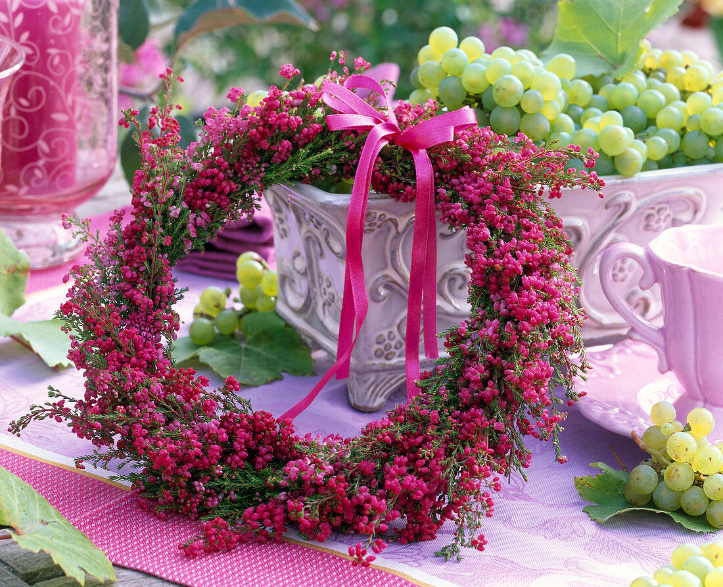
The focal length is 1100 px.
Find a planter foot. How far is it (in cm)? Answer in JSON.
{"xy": [373, 389], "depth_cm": 62.3}
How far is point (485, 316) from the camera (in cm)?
53.3
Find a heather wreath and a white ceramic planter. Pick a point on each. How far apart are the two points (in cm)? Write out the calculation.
Heather wreath: pixel (261, 446), depth ≈ 52.8 cm
White ceramic planter: pixel (384, 277), depth ≈ 60.6 cm
Gap in the image plane ≈ 10.2 cm
Depth gap = 60.6 − 52.8 = 7.8 cm
Total distance = √(gap in the image plane² + depth gap²) = √(10.2² + 7.8²) = 12.8 cm
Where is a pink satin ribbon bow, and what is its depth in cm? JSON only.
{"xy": [357, 216], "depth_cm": 56.4}
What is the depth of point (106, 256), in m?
0.571
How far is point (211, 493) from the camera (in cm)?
51.6
